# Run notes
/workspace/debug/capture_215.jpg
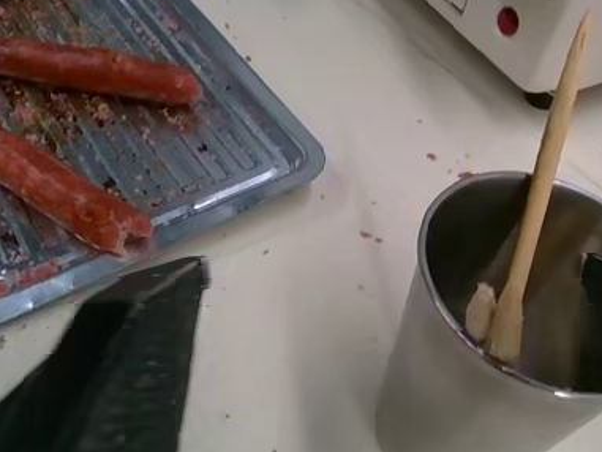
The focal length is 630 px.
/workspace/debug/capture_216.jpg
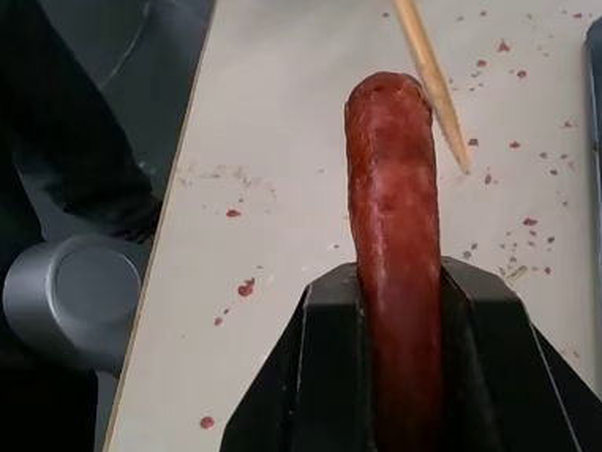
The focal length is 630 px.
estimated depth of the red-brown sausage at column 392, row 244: 3 inches.
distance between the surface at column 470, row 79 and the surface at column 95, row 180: 39 inches.
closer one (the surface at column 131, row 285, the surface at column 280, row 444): The surface at column 280, row 444.
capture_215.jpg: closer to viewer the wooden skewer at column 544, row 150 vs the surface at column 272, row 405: The wooden skewer at column 544, row 150.
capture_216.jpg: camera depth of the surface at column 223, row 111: 11 inches.
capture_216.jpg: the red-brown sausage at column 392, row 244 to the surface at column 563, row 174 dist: 6 inches.
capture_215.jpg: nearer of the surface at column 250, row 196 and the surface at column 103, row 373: The surface at column 103, row 373.
